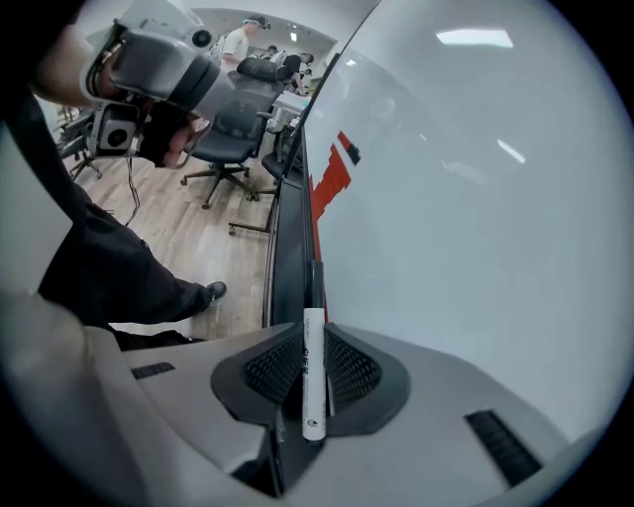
(1) Please tell me the depth of the whiteboard marker at (312, 380) as seen from the camera. Use cm. Answer in JSON.
Solution: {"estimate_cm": 9.9}
(2) Let me know how far beyond the spot at (420, 245) the spot at (205, 299) sits along the viewing direction. Use cm. Answer in JSON.
Solution: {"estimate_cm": 60.1}
(3) From where this photo was taken, how far away is the spot at (207, 154)? Use cm. Answer in JSON.
Solution: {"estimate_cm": 82.8}
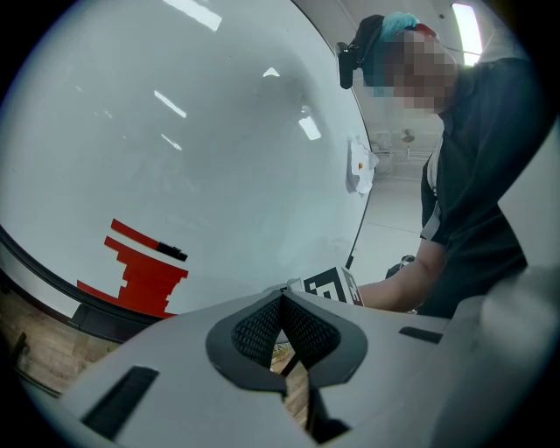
(4) Please tell me the depth of the whiteboard at (219, 132) as seen from the camera. Use cm. Answer in JSON.
Solution: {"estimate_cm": 14.4}
(5) Let me know how far beyond the spot at (287, 332) the spot at (360, 267) sits along the viewing direction. Use cm. Answer in JSON.
Solution: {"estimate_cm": 166.5}
(6) From where this photo was taken, how far away is the spot at (250, 166)? Use cm. Answer in JSON.
Solution: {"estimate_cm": 18.6}
